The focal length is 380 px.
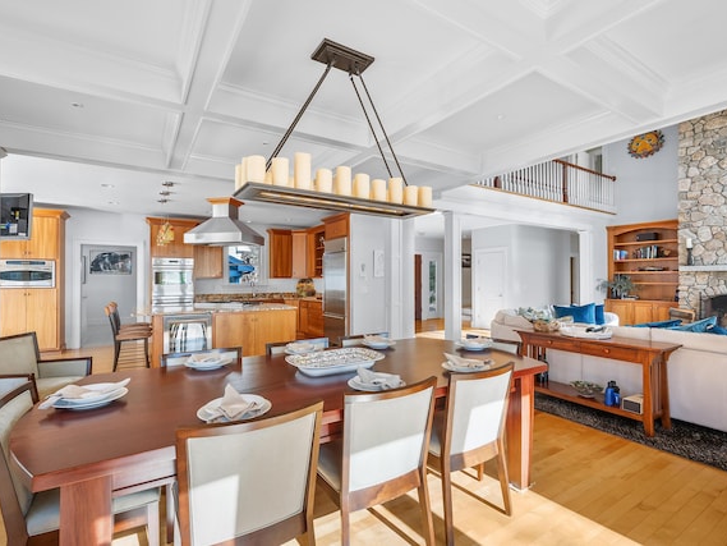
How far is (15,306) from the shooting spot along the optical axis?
19.5 ft

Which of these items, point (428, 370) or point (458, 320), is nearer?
point (428, 370)

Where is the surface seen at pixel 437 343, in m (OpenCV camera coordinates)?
(0.57, 0.54, 2.95)

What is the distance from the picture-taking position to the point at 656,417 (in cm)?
320

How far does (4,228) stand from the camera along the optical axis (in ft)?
11.1

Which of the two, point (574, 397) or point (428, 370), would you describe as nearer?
point (428, 370)

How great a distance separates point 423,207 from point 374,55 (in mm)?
995

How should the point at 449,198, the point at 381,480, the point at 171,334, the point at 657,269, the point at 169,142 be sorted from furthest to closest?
the point at 657,269 > the point at 449,198 > the point at 171,334 > the point at 169,142 > the point at 381,480

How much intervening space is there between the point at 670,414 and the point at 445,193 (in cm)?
361

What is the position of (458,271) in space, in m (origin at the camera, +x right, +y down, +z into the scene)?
(1.48, -0.02, 6.02)

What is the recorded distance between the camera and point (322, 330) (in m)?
7.09

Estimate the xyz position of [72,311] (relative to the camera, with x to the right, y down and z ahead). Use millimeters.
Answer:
(-4998, 658, 6632)

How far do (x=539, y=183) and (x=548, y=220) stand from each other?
79cm

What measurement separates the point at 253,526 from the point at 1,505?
0.77 meters

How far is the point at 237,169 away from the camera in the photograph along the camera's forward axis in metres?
2.34

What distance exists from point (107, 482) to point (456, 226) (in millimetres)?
5436

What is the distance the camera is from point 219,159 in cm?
409

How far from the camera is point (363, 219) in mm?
6113

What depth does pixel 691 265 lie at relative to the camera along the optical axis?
6.85 metres

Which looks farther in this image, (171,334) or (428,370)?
(171,334)

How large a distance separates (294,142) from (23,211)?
2.50m

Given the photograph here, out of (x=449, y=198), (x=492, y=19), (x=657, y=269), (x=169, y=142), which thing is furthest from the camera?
(x=657, y=269)

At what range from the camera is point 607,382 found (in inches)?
142
